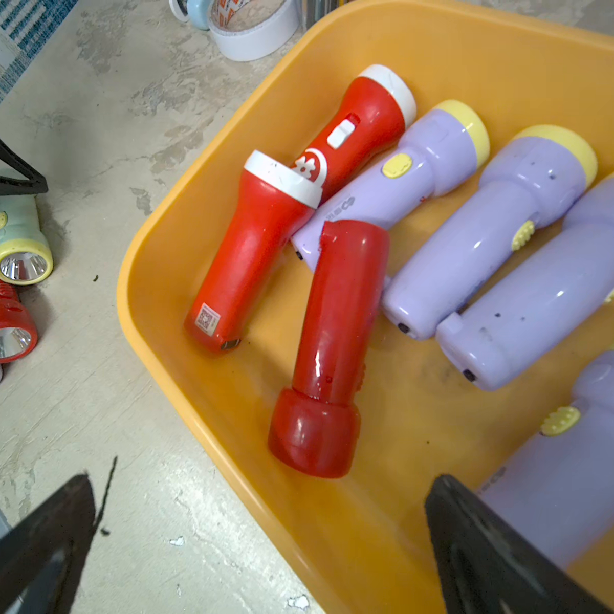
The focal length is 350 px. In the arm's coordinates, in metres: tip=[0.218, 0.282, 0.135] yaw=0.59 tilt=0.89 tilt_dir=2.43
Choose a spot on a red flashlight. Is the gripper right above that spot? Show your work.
Red flashlight: at (314, 431)
Spot straight below the gripper: (316, 482)
Error right in the picture ≈ 0.001 m
Error up in the picture ≈ 0.022 m
Picture right, in the arm's axes = (cos(yaw), sin(yaw)) = (cos(0.59), sin(0.59)) = (0.831, 0.556)
Picture up, in the arm's axes = (-sin(yaw), cos(yaw)) = (-0.556, 0.831)
Move = error right × picture right + error up × picture up = 0.001 × (0.831, 0.556) + 0.022 × (-0.556, 0.831) = (-0.011, 0.019) m
Target = tip + move = (0.218, 0.282) + (-0.011, 0.019) = (0.207, 0.301) m
Distance to move = √((-0.011)² + 0.019²) = 0.022 m
Lined up (within 0.02 m)? 0.022 ≥ 0.02, so no
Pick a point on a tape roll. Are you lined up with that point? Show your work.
Tape roll: at (245, 45)
Spot straight below the gripper: (316, 482)
Error right in the picture ≈ -0.051 m
Error up in the picture ≈ 0.344 m
Picture right, in the arm's axes = (cos(yaw), sin(yaw)) = (cos(0.59), sin(0.59)) = (0.831, 0.556)
Picture up, in the arm's axes = (-sin(yaw), cos(yaw)) = (-0.556, 0.831)
Move = error right × picture right + error up × picture up = -0.051 × (0.831, 0.556) + 0.344 × (-0.556, 0.831) = (-0.234, 0.258) m
Target = tip + move = (0.218, 0.282) + (-0.234, 0.258) = (-0.016, 0.540) m
Distance to move = √((-0.234)² + 0.258²) = 0.348 m
Lined up (within 0.02 m)? 0.348 ≥ 0.02, so no
